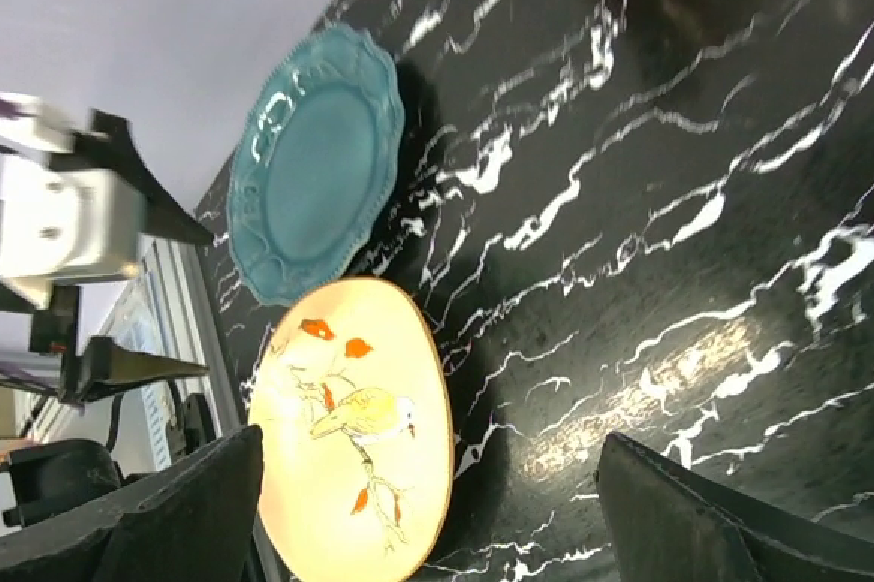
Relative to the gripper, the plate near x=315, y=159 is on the left.
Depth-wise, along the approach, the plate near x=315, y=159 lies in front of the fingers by 33 cm.
